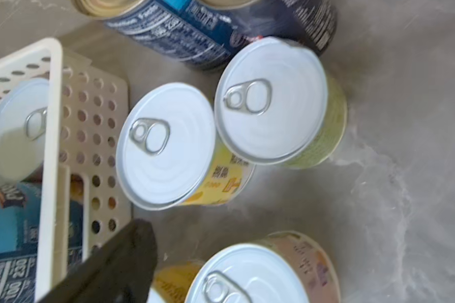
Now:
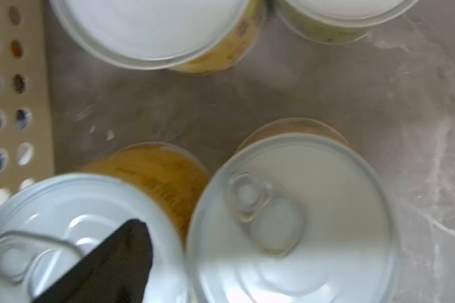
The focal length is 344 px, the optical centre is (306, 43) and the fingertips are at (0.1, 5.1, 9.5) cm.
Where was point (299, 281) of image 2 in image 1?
out of view
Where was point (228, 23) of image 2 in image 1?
[202, 171]
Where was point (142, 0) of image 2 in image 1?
[160, 166]
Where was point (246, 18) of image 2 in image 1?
[219, 165]
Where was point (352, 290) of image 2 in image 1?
out of view
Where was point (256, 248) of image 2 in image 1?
out of view
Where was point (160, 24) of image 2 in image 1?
[169, 179]
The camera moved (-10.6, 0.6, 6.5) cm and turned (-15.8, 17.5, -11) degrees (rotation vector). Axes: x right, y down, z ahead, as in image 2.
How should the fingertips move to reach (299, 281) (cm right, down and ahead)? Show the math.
Same point in image 1: out of view, so can't triangulate
Estimated depth ≈ 12.3 cm
Right of the camera ≈ -0.2 cm
Down from the camera ≈ 8.0 cm
Offset = (right, down, depth) - fingertips = (-0.2, 8.0, 12.3) - (0.1, 5.1, 9.5) = (-0.3, 2.9, 2.8) cm
Between the fingers? no
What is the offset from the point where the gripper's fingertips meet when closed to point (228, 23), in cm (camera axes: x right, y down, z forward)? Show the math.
Same point in image 1: (202, 171)
Lens distortion: small
Without the rotation = (202, 171) rotated by (15.8, -17.5, 11) degrees = (65, 48)
Shift in x = 65 - 228 = -163 px
Pixels from centre = 65 - 306 = -241 px
Depth = (focal length * move right - pixels from centre * move ahead) / shift = (344 * (-10.6) - (-241) * 6.5) / (-163) = (-3646.4 - (-1566.5)) / (-163) = -2079.9 / (-163) = 12.8 cm
Right of the camera = (x - centre x) * depth / focal length = (228 - 306) * 12.8 / 344 = -2.9 cm
Down from the camera = (y - centre y) * depth / focal length = (23 - 43) * 12.8 / 344 = -0.7 cm
Offset = (right, down, depth) - fingertips = (-2.9, -0.7, 12.8) - (0.1, 5.1, 9.5) = (-3.0, -5.8, 3.3) cm
Between the fingers? no
